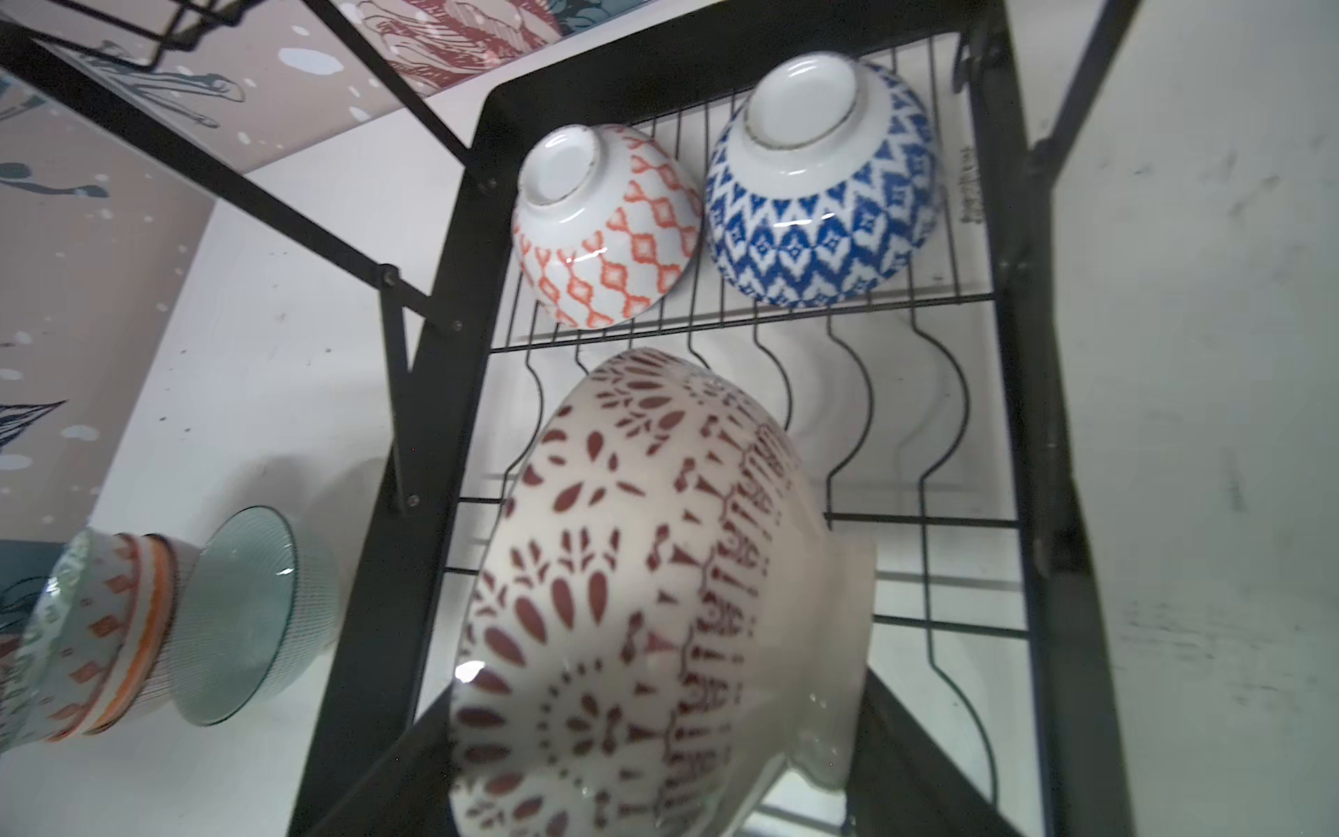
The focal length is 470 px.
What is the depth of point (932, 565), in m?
0.182
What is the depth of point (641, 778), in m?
0.070
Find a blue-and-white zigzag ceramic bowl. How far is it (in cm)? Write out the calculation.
Location: (825, 158)
Opposite edges: (706, 179), (937, 179)
Size in the image = 937 - 706 = 231 px
Actual size ≈ 10.1 cm
Distance from the camera = focal length * actual size / size in the image = 470 * 10.1 / 231 = 20.5 cm
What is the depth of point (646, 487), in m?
0.078
